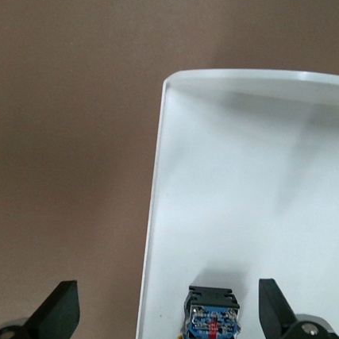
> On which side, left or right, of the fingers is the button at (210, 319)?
right
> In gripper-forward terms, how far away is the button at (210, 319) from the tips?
3.8 cm
